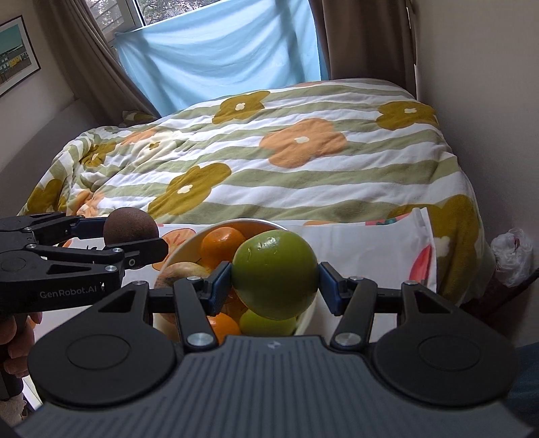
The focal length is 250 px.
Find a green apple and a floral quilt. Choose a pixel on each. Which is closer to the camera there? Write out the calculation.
Green apple: pixel (274, 267), depth ≈ 12.0 cm
Floral quilt: pixel (345, 149), depth ≈ 73.7 cm
Compare the depths: 12.0 < 73.7
Answer: green apple
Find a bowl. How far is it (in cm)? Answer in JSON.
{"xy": [249, 227], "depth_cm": 31.9}
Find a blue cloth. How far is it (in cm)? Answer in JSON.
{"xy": [227, 48], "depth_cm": 129.4}
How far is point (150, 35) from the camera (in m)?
1.21
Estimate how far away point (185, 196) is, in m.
0.76
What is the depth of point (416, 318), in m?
0.06
